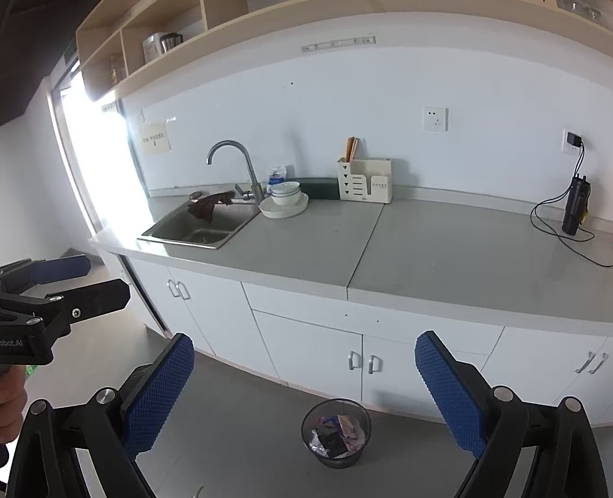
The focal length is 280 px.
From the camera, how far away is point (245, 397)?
1.236 metres

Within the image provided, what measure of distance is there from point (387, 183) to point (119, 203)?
2.175 metres

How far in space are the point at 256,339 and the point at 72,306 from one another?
1.042 m

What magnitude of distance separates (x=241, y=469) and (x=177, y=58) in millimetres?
1807

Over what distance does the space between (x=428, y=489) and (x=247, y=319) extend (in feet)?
3.285

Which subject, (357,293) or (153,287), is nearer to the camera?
(357,293)

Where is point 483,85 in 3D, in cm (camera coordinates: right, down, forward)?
(62.0, -58.9, 73.0)

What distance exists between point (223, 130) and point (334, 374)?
1219 millimetres

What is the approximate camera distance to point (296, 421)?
43.10 inches

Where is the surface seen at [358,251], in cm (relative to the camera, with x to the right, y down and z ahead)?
(15.0, 0.6, 81.1)

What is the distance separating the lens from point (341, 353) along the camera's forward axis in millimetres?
900

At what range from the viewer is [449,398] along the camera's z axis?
0.084m

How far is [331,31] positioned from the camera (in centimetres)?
83.9

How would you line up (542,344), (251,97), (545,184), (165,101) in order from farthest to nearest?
(165,101), (251,97), (545,184), (542,344)

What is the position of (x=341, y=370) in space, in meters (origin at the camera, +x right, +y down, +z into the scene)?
(0.127, 0.442, 0.959)

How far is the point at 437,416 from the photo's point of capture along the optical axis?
2.989 feet

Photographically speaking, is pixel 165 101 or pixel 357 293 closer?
pixel 357 293

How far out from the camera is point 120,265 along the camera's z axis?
126.8 cm

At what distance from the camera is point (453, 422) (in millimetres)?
77

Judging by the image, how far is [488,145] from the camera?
0.841m

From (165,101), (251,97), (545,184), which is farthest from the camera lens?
(165,101)

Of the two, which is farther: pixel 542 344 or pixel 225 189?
pixel 225 189

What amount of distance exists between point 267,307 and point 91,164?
95.26 inches
